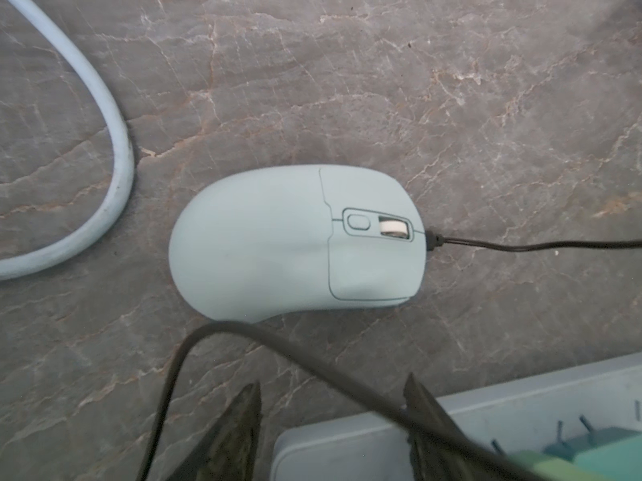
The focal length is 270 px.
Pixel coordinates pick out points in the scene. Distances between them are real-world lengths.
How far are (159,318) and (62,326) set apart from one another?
0.034m

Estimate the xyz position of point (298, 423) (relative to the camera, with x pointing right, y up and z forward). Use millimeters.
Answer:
(-9, -71, 112)

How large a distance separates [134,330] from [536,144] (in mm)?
248

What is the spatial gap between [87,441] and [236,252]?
84 mm

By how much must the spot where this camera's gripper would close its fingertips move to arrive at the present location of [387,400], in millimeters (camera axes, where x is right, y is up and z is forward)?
(25, -15, 22)

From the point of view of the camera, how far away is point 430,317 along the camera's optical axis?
0.133m

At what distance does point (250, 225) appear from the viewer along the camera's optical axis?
0.095 meters

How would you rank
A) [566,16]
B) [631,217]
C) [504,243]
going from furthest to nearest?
[566,16] > [631,217] > [504,243]

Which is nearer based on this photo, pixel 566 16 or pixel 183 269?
pixel 183 269

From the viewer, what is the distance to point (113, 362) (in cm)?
10.8

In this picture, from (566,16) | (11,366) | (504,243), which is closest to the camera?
(11,366)

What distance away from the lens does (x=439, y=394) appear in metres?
0.125

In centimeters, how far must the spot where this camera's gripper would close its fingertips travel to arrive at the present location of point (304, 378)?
2.5

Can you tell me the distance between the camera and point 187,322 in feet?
0.379

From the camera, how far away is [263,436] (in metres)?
0.109

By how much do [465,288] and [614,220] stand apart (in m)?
0.127

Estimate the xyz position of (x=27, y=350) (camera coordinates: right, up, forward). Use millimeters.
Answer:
(-109, -38, 104)

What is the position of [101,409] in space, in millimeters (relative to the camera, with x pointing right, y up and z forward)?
(-81, -59, 103)

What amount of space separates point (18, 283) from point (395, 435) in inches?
5.97

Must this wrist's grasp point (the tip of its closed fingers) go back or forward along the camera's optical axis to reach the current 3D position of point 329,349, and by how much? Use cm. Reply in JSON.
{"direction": "forward", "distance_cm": 2.7}

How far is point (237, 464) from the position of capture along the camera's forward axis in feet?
0.248

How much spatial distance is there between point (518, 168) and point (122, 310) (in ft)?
0.737

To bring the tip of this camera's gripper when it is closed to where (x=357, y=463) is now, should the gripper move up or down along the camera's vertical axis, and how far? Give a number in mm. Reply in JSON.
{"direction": "down", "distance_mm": 19}

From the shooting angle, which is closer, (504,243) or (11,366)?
(11,366)

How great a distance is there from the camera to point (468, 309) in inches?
5.44

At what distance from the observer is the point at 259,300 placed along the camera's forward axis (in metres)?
0.096

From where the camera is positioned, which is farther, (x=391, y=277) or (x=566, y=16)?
(x=566, y=16)
